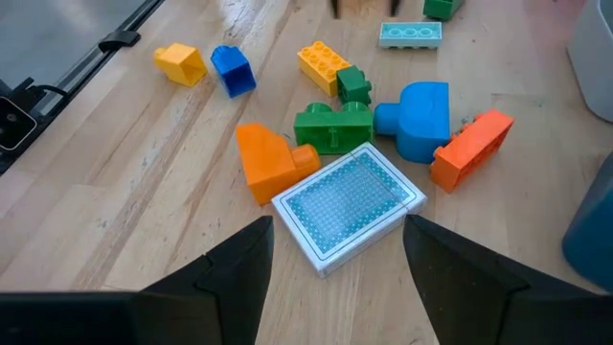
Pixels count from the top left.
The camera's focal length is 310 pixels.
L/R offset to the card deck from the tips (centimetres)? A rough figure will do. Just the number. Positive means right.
2
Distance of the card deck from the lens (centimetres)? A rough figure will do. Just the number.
22
